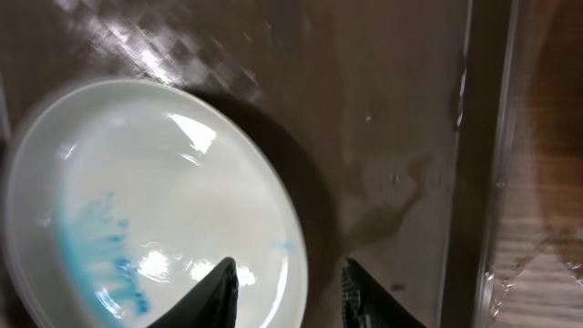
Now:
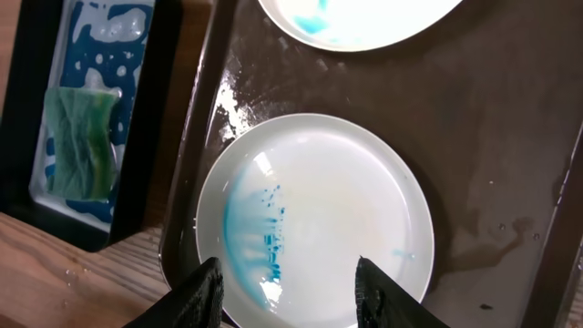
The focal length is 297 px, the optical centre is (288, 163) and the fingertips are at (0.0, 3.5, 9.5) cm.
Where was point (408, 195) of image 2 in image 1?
[263, 165]
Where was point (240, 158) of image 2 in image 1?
[51, 161]
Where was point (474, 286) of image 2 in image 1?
[379, 264]
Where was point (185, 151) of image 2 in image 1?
out of view
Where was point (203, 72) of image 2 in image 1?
out of view
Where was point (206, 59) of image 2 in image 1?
out of view
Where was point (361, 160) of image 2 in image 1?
[195, 133]
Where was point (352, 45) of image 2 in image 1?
out of view
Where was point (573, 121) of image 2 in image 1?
out of view
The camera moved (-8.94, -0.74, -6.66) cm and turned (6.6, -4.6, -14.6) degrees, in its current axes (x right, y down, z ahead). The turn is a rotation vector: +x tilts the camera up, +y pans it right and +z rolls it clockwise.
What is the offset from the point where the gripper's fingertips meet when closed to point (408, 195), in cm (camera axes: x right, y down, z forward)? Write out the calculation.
Same point in image 1: (263, 165)
Lens distortion: small
With the camera's turn undone = (263, 165) rotated by (-6.6, 4.6, 14.6) degrees = (283, 196)
Disparity in x = 283 - 408 = -125 px
Pixels from centre = 283 - 288 = -5 px
Depth = (focal length * move right - pixels from centre * move ahead) / disparity = (297 * (-8.94) - (-5) * (-6.66)) / (-125) = (-2655.18 - 33.3) / (-125) = -2688.48 / (-125) = 21.5 cm
Right of the camera = (x - centre x) * depth / focal length = (408 - 288) * 21.5 / 297 = 8.7 cm
Down from the camera = (y - centre y) * depth / focal length = (195 - 163) * 21.5 / 297 = 2.3 cm
Offset = (right, down, depth) - fingertips = (8.7, 2.3, 21.5) - (0.0, 3.5, 9.5) = (8.7, -1.2, 12.0) cm
If I closed now, would that point be between the fingertips? no
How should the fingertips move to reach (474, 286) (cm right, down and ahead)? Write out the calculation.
Same point in image 1: (379, 264)
Lens distortion: small
With the camera's turn undone = (379, 264) rotated by (-6.6, 4.6, 14.6) degrees = (376, 332)
Disparity in x = 376 - 474 = -98 px
Pixels from centre = 376 - 288 = 88 px
Depth = (focal length * move right - pixels from centre * move ahead) / disparity = (297 * (-8.94) - 88 * (-6.66)) / (-98) = (-2655.18 - (-586.08)) / (-98) = -2069.1 / (-98) = 21.1 cm
Right of the camera: about 13.4 cm
Down from the camera: about 8.9 cm
Offset = (right, down, depth) - fingertips = (13.4, 8.9, 21.1) - (0.0, 3.5, 9.5) = (13.4, 5.4, 11.6) cm
If I closed now, would that point be between the fingertips? no
